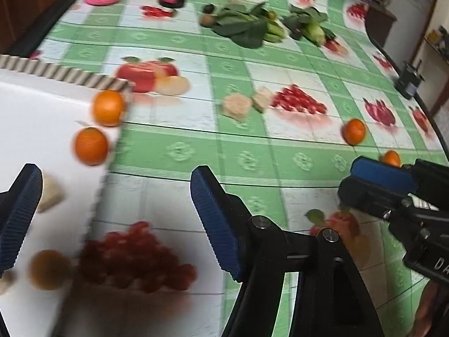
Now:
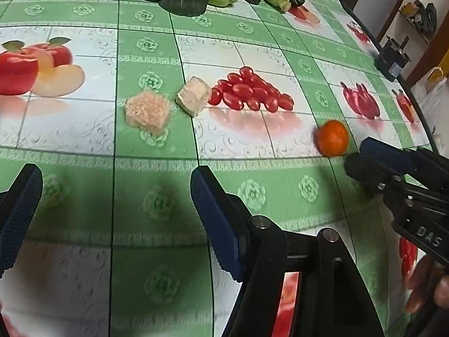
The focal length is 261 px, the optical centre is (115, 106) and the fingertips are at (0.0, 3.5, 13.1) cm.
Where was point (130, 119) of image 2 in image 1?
[224, 111]
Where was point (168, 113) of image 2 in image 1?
[247, 109]
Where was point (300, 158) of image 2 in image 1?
[332, 144]
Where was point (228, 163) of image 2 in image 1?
[286, 141]
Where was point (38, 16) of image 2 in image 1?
[144, 41]
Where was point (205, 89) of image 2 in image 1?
[268, 97]
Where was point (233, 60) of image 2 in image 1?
[284, 79]
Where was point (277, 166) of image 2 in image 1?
[317, 147]
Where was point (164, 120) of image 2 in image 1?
[245, 113]
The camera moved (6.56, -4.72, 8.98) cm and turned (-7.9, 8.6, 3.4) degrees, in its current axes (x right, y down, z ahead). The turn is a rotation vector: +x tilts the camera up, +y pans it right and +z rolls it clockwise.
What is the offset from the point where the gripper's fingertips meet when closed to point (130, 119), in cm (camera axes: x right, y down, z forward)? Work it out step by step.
In image 1: (224, 111)
Lens distortion: too large to triangulate
Depth ≈ 18.4 cm
Right of the camera = (x - centre x) · depth / focal length = (130 - 115) · 18.4 / 261 = 1.1 cm
Down from the camera = (y - centre y) · depth / focal length = (119 - 106) · 18.4 / 261 = 0.9 cm
Offset = (right, down, depth) - fingertips = (1.1, 0.9, 18.4) - (0.0, 3.5, 13.1) = (1.1, -2.6, 5.3) cm
Between the fingers? no
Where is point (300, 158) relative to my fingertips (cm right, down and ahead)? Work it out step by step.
In image 1: (332, 144)
Lens distortion: significant, but it mostly cancels in the depth
Without the rotation = (332, 144) rotated by (7.9, -8.6, -3.4) degrees = (272, 95)
Shift in y = 95 - 158 = -63 px
Pixels from centre = 95 - 106 = -11 px
Depth = (focal length · move down - pixels from centre · move ahead) / shift = (261 · (-4.72) - (-11) · 8.98) / (-63) = (-1231.92 - (-98.78)) / (-63) = -1133.14 / (-63) = 18.0 cm
Right of the camera ≈ 15.8 cm
Down from the camera ≈ 4.5 cm
Offset = (right, down, depth) - fingertips = (15.8, 4.5, 18.0) - (0.0, 3.5, 13.1) = (15.8, 1.0, 4.9) cm
Between the fingers? no
